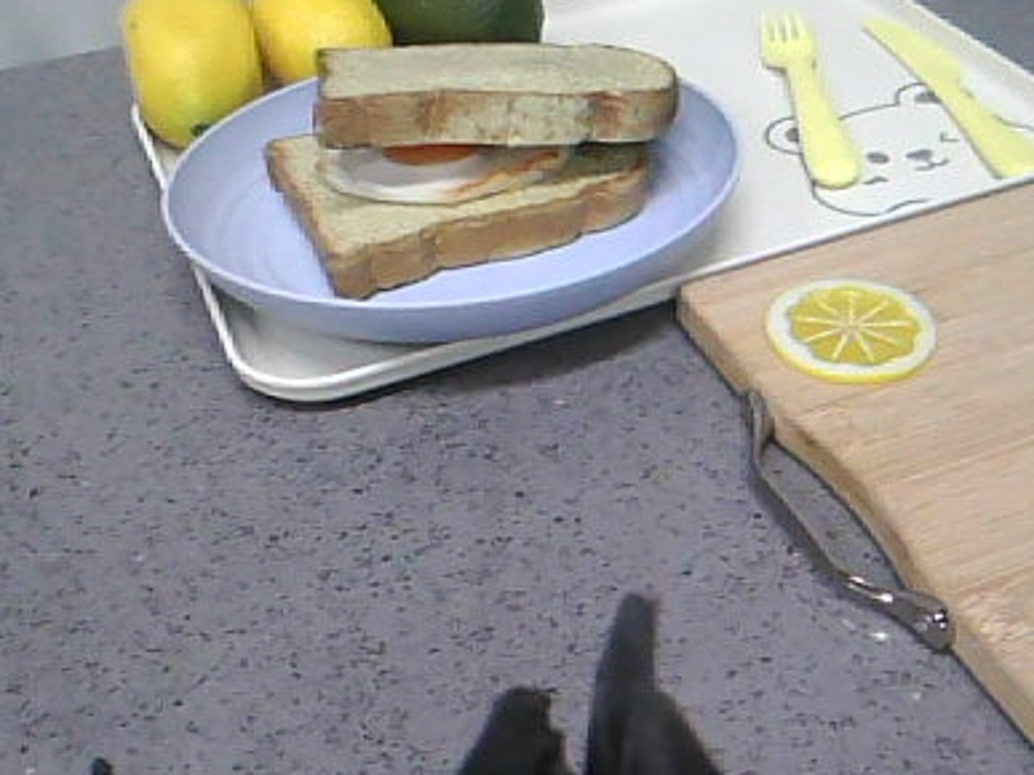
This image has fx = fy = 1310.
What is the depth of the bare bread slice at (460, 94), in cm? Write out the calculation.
Real size: about 13.4 cm
Edge pixels: (318, 96), (676, 91)
Size in the image = sqrt((676 - 318)^2 + (96 - 91)^2) = 358 px
Distance from the camera = focal length * real size / size in the image = 1310 * 13.4 / 358 = 49.0 cm
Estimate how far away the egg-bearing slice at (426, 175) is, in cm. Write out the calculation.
Real size: about 8.7 cm
Edge pixels: (327, 177), (551, 173)
Size in the image = sqrt((551 - 327)^2 + (177 - 173)^2) = 224 px
Distance from the camera = focal length * real size / size in the image = 1310 * 8.7 / 224 = 50.9 cm
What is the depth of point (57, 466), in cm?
45.0
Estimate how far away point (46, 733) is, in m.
0.365
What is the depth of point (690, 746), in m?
0.107
